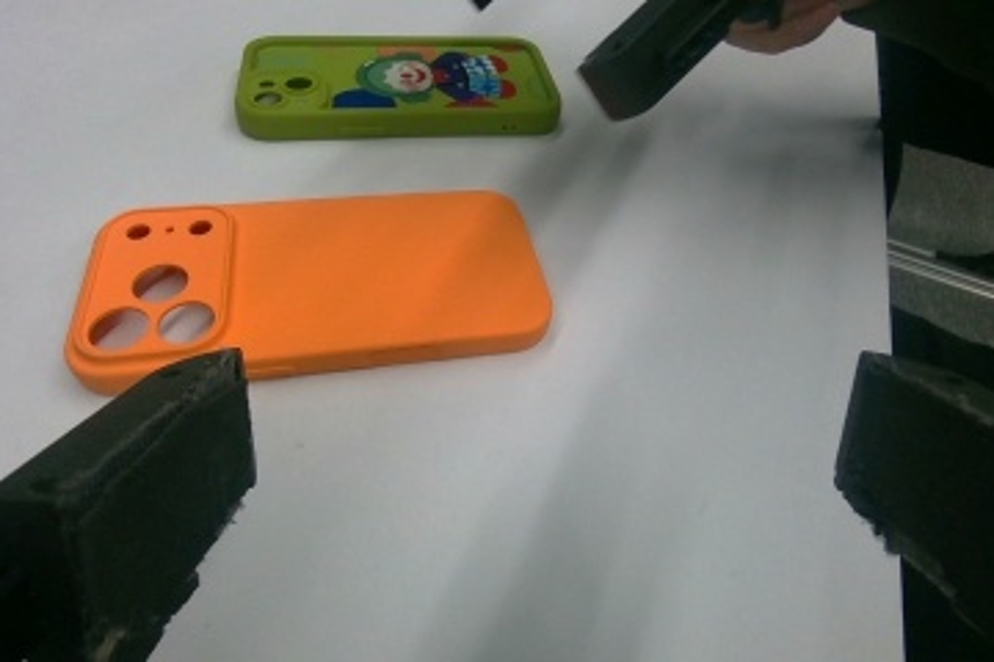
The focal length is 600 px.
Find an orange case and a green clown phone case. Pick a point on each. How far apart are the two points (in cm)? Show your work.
Orange case: pixel (343, 282), depth ≈ 20.0 cm
Green clown phone case: pixel (327, 86), depth ≈ 27.6 cm
Difference across the image ≈ 10.1 cm
Depth difference = 27.6 - 20.0 = 7.6 cm
Straight-line distance = √(difference across the image² + depth difference²) = √(10.1² + 7.6²) = 12.6 cm
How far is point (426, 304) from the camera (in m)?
0.197
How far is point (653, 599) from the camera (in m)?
0.154
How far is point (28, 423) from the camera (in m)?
0.168
